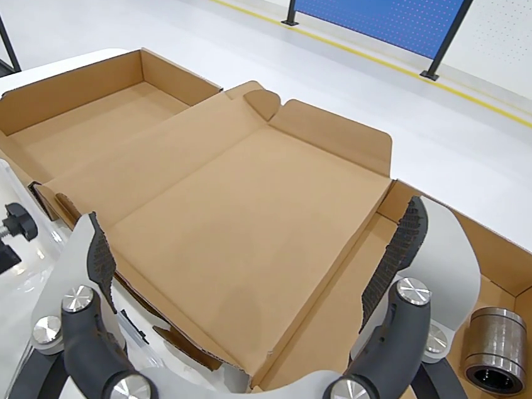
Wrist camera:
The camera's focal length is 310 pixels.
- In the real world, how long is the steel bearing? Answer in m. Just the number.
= 0.083
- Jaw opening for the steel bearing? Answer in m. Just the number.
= 0.056
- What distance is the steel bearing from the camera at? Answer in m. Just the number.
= 0.272
